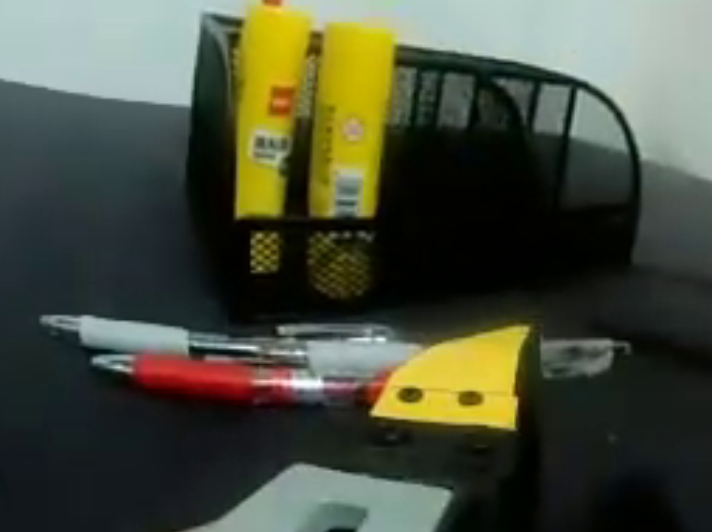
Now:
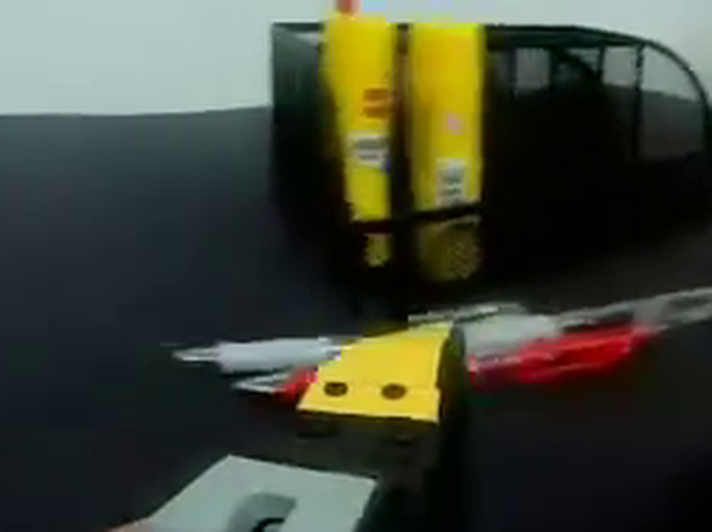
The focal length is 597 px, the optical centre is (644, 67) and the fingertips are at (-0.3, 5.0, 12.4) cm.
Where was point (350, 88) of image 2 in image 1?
[258, 83]
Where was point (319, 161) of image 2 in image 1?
[220, 156]
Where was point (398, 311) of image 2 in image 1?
[268, 319]
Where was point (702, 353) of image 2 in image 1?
[603, 402]
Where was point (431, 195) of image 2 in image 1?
[326, 205]
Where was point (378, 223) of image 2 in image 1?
[268, 227]
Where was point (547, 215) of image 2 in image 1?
[449, 242]
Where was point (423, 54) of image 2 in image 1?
[334, 56]
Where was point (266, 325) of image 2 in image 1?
[142, 311]
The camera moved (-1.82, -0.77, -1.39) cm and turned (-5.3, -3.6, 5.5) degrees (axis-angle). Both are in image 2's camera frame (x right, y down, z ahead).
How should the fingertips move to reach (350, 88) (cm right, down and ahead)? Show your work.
Same point in image 1: (258, 83)
Lens distortion: too large to triangulate
Depth by eye ≈ 21.7 cm
Right of the camera ≈ -11.7 cm
Down from the camera ≈ 0.8 cm
Offset = (right, down, depth) - fingertips = (-11.7, 0.8, 21.7) - (-0.3, 5.0, 12.4) = (-11.4, -4.2, 9.3) cm
Between the fingers? no
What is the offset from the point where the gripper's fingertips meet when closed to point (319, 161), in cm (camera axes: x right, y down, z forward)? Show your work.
Same point in image 1: (220, 156)
Lens distortion: too large to triangulate
Depth by eye ≈ 22.9 cm
Right of the camera ≈ -14.1 cm
Down from the camera ≈ 4.1 cm
Offset = (right, down, depth) - fingertips = (-14.1, 4.1, 22.9) - (-0.3, 5.0, 12.4) = (-13.8, -0.9, 10.5) cm
Between the fingers? no
